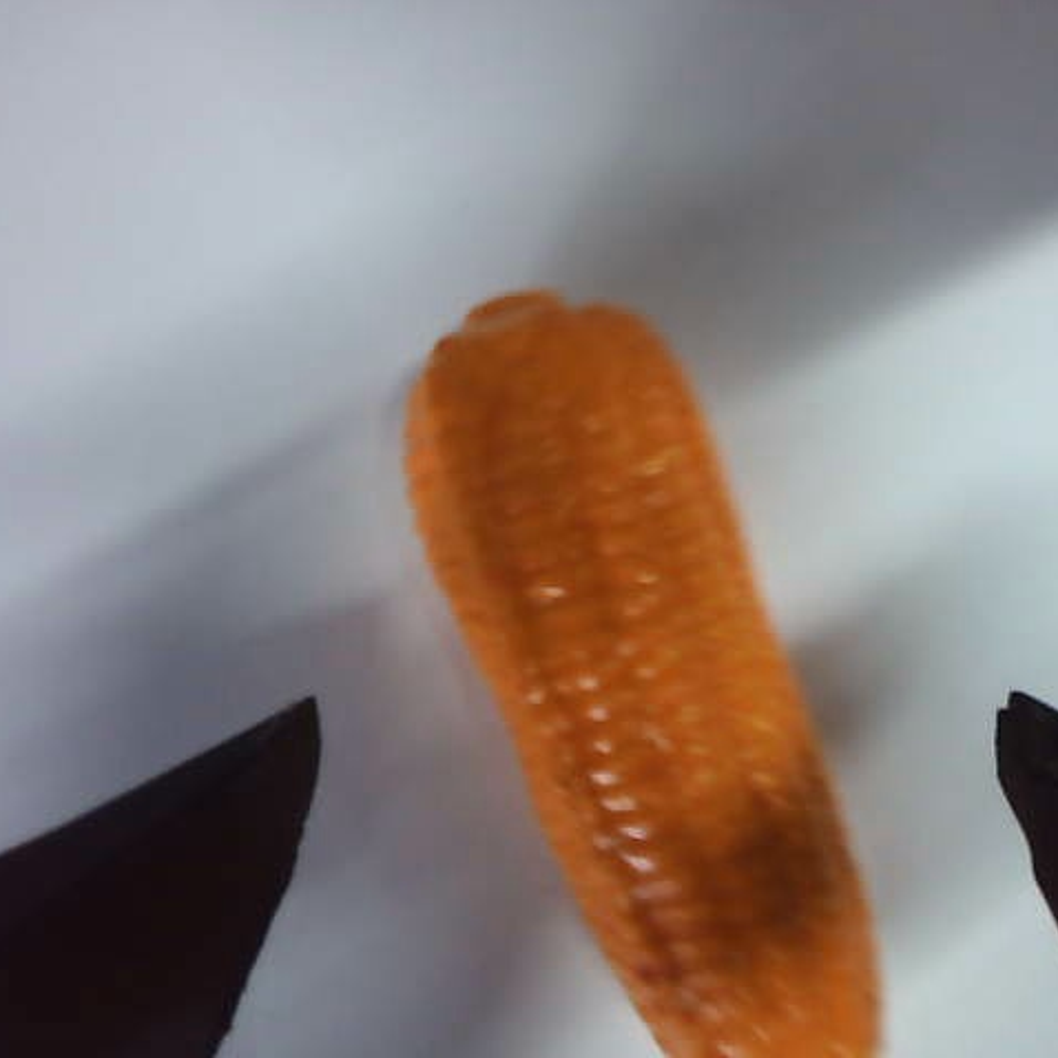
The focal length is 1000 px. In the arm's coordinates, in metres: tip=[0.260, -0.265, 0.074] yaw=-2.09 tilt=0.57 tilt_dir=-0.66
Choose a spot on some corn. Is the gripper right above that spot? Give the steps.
Corn: at (581, 532)
Going straight down, the gripper lands at: (662, 731)
Gap right in the image ≈ -0.011 m
Gap up in the image ≈ 0.027 m
Image right, in the arm's axes = (cos(yaw), sin(yaw)) = (cos(-2.09), sin(-2.09)) = (-0.496, -0.868)
Image up, in the arm's axes = (-sin(yaw), cos(yaw)) = (0.868, -0.496)
Move = gap right * image right + gap up * image up = -0.011 * (-0.496, -0.868) + 0.027 * (0.868, -0.496) = (0.029, -0.004) m
Target = tip + move = (0.260, -0.265) + (0.029, -0.004) = (0.289, -0.269) m
Distance to move = sqrt(0.029^2 + (-0.004)^2) = 0.029 m
Lined up (within 0.02 m)? 0.029 >= 0.02, so no
